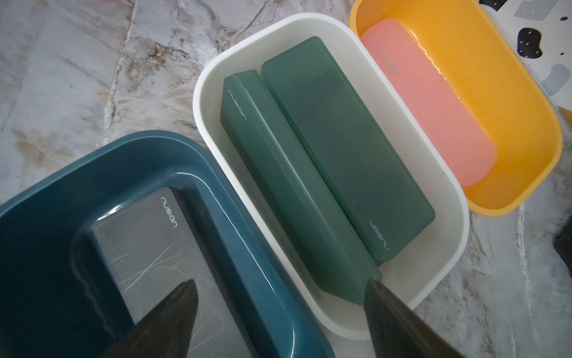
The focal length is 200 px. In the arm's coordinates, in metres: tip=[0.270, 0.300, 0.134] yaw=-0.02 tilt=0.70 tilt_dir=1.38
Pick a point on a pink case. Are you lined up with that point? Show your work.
Pink case: pixel (427, 102)
Where the gripper would land if lowered vertically: (272, 268)
Offset right in the picture ≈ 0.191 m
Offset up in the picture ≈ 0.166 m
Picture right, in the arm's axes = (cos(yaw), sin(yaw)) = (cos(-0.02), sin(-0.02)) = (1.000, -0.020)
Picture up, in the arm's axes = (-sin(yaw), cos(yaw)) = (0.020, 1.000)
Move = offset right × picture right + offset up × picture up = 0.191 × (1.000, -0.020) + 0.166 × (0.020, 1.000) = (0.194, 0.162) m
New position = tip + move = (0.270, 0.300) + (0.194, 0.162) = (0.464, 0.462) m
Distance to move = √(0.194² + 0.162²) = 0.253 m
Lined up (within 0.02 m)? 0.253 ≥ 0.02, so no
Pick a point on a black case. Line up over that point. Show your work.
Black case: pixel (149, 241)
Where the gripper would land if lowered vertically: (272, 268)
Offset right in the picture ≈ -0.100 m
Offset up in the picture ≈ 0.016 m
Picture right, in the arm's axes = (cos(yaw), sin(yaw)) = (cos(-0.02), sin(-0.02)) = (1.000, -0.020)
Picture up, in the arm's axes = (-sin(yaw), cos(yaw)) = (0.020, 1.000)
Move = offset right × picture right + offset up × picture up = -0.100 × (1.000, -0.020) + 0.016 × (0.020, 1.000) = (-0.100, 0.018) m
New position = tip + move = (0.270, 0.300) + (-0.100, 0.018) = (0.170, 0.318) m
Distance to move = √((-0.100)² + 0.018²) = 0.102 m
Lined up before moving (within 0.02 m)? 0.102 ≥ 0.02, so no
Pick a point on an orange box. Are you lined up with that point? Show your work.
Orange box: pixel (510, 92)
Where the gripper would land if lowered vertically: (272, 268)
Offset right in the picture ≈ 0.274 m
Offset up in the picture ≈ 0.170 m
Picture right, in the arm's axes = (cos(yaw), sin(yaw)) = (cos(-0.02), sin(-0.02)) = (1.000, -0.020)
Picture up, in the arm's axes = (-sin(yaw), cos(yaw)) = (0.020, 1.000)
Move = offset right × picture right + offset up × picture up = 0.274 × (1.000, -0.020) + 0.170 × (0.020, 1.000) = (0.277, 0.165) m
New position = tip + move = (0.270, 0.300) + (0.277, 0.165) = (0.547, 0.465) m
Distance to move = √(0.277² + 0.165²) = 0.322 m
Lined up (within 0.02 m)? 0.322 ≥ 0.02, so no
